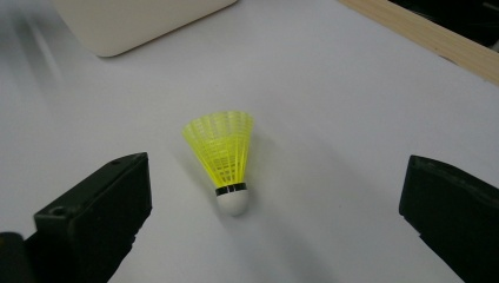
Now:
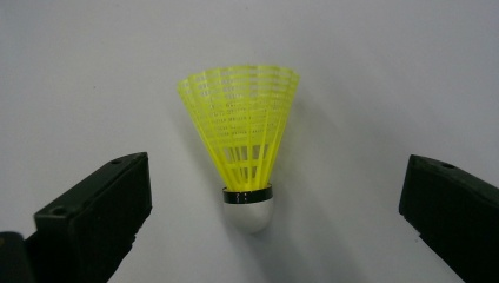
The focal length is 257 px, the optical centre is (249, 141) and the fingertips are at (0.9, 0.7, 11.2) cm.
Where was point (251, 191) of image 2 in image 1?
[233, 184]
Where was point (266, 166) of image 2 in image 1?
[240, 168]
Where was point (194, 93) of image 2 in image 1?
[194, 131]
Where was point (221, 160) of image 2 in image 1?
[213, 169]
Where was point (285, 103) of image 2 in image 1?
[246, 131]
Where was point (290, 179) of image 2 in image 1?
[258, 183]
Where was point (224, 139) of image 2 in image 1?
[213, 155]
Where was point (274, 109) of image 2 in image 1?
[240, 134]
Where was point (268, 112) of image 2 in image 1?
[237, 137]
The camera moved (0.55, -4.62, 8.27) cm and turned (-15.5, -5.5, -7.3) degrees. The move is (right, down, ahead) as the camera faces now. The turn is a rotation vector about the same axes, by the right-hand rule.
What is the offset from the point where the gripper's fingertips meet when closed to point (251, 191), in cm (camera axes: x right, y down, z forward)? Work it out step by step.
Same point in image 1: (233, 184)
Lens distortion: small
Without the rotation = (233, 184) rotated by (15.5, 5.5, 7.3) degrees = (257, 113)
Shift in y = 113 − 191 = -78 px
Pixels from centre = 113 − 141 = -28 px
Depth = (focal length × move down − pixels from centre × move ahead) / shift = (257 × (-4.62) − (-28) × 8.27) / (-78) = (-1187.34 − (-231.56)) / (-78) = -955.78 / (-78) = 12.3 cm
Right of the camera = (x − centre x) × depth / focal length = (251 − 249) × 12.3 / 257 = 0.1 cm
Down from the camera = (y − centre y) × depth / focal length = (191 − 141) × 12.3 / 257 = 2.4 cm
From the fingertips = (right, down, depth) − fingertips = (0.1, 2.4, 12.3) − (0.9, 0.7, 11.2) = (-0.8, 1.7, 1.1) cm
Between the fingers? no
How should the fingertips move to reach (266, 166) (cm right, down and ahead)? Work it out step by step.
Same point in image 1: (240, 168)
Lens distortion: small
Without the rotation = (240, 168) rotated by (15.5, 5.5, 7.3) degrees = (266, 98)
Shift in y = 98 − 166 = -68 px
Pixels from centre = 98 − 141 = -43 px
Depth = (focal length × move down − pixels from centre × move ahead) / shift = (257 × (-4.62) − (-43) × 8.27) / (-68) = (-1187.34 − (-355.61)) / (-68) = -831.73 / (-68) = 12.2 cm
Right of the camera = (x − centre x) × depth / focal length = (266 − 249) × 12.2 / 257 = 0.8 cm
Down from the camera = (y − centre y) × depth / focal length = (166 − 141) × 12.2 / 257 = 1.2 cm
From the fingertips = (right, down, depth) − fingertips = (0.8, 1.2, 12.2) − (0.9, 0.7, 11.2) = (-0.1, 0.5, 1.0) cm
Between the fingers? maybe
